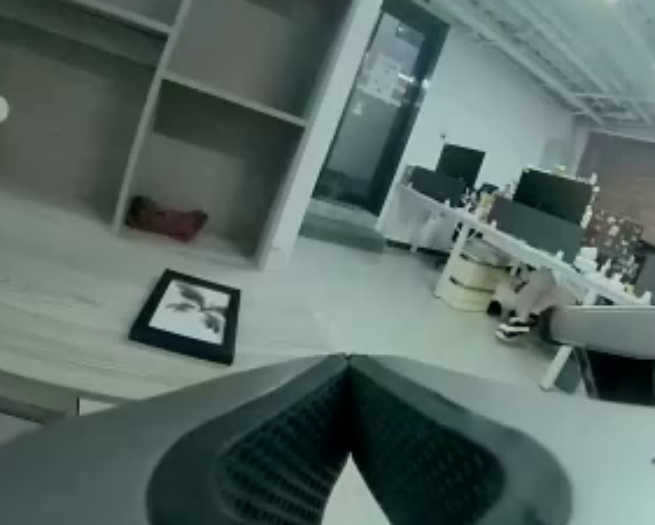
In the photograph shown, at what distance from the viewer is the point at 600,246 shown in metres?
2.009

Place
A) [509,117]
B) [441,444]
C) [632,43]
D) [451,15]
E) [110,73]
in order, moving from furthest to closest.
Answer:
[509,117] > [451,15] > [632,43] > [110,73] > [441,444]

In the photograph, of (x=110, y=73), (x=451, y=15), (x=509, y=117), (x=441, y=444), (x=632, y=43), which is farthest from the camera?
(x=509, y=117)

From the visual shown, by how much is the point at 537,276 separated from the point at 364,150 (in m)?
2.167

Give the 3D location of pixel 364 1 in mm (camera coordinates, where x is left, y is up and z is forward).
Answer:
(-74, 546, 603)

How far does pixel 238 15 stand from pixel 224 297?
0.511 m

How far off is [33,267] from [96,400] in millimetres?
219

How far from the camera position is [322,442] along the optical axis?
0.328 ft

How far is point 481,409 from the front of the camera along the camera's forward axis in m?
0.074

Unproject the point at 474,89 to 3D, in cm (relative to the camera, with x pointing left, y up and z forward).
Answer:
(-179.9, 204.1, 368.2)

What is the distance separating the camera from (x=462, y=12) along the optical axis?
297.5cm

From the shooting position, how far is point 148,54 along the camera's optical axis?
1.731 ft

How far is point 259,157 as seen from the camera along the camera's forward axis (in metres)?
0.695

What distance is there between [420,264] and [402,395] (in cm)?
398.5

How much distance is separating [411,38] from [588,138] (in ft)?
12.156

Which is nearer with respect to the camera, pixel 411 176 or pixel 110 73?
pixel 110 73

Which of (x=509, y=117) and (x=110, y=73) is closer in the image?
(x=110, y=73)

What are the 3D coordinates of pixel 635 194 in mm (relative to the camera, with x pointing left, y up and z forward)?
(-4368, 728, 3925)

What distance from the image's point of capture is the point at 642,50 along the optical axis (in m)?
2.158

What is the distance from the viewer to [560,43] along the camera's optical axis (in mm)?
2834

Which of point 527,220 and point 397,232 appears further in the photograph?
point 397,232

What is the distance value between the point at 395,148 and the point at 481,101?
1337mm

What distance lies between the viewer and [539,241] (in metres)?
2.247
